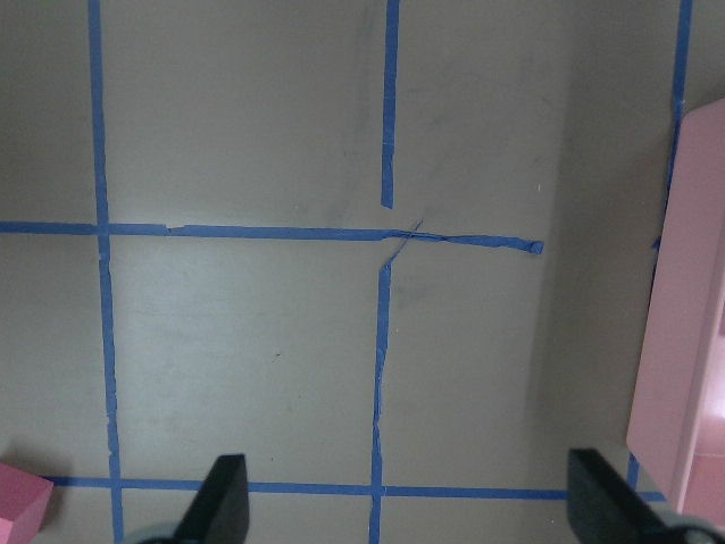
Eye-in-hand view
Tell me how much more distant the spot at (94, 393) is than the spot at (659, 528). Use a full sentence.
Taking the spot at (659, 528) as the reference, the spot at (94, 393) is farther away by 363 millimetres.
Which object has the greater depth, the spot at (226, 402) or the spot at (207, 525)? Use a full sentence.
Measured from the camera, the farther of the spot at (226, 402) and the spot at (207, 525) is the spot at (226, 402).
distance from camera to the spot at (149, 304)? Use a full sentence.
From the viewpoint of this photo, the spot at (149, 304) is 460 millimetres away.
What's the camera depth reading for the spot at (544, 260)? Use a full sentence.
The picture puts the spot at (544, 260) at a depth of 452 millimetres.
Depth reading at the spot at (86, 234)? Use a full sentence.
The picture puts the spot at (86, 234) at a depth of 452 millimetres.
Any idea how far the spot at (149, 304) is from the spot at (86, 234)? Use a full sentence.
The distance separating the spot at (149, 304) and the spot at (86, 234) is roughly 79 millimetres.
